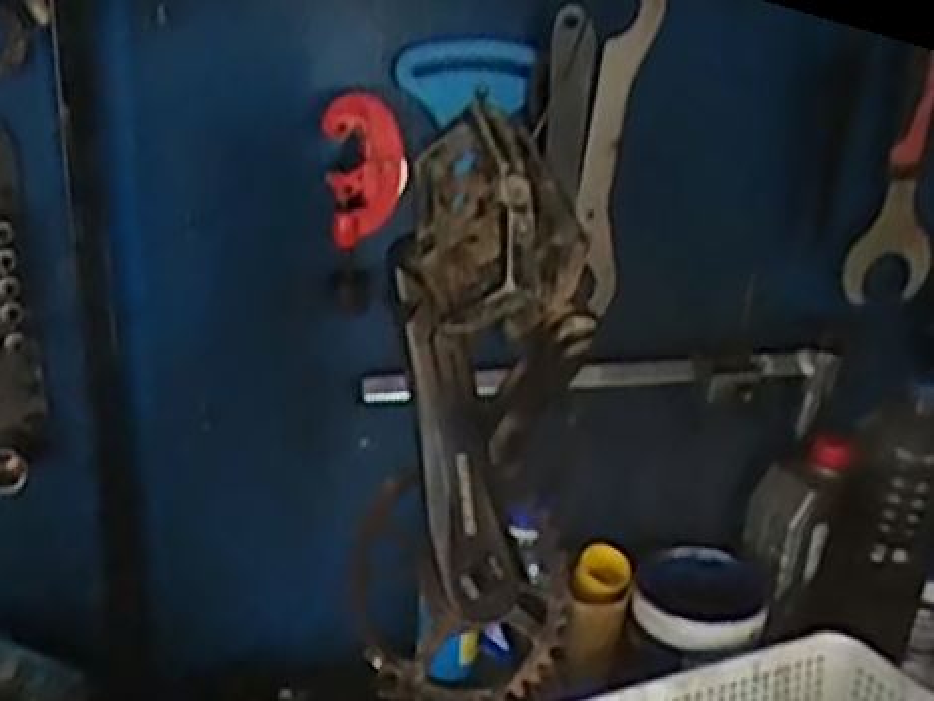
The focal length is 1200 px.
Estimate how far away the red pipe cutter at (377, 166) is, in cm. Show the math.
Edge pixels: (350, 90), (368, 236)
True size across the view ≈ 10.2 cm
Size in the image = √((368 - 350)² + (236 - 90)²) = 147 px
Depth = focal length × true size / size in the image = 1200 × 10.2 / 147 = 83.3 cm
